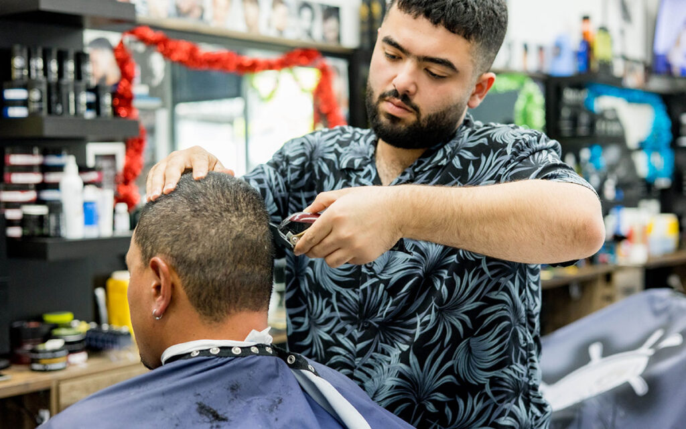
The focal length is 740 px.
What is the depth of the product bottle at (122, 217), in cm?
284.8
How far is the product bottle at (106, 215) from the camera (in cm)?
276.8
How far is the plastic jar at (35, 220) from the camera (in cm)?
261.1
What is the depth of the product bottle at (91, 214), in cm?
269.3
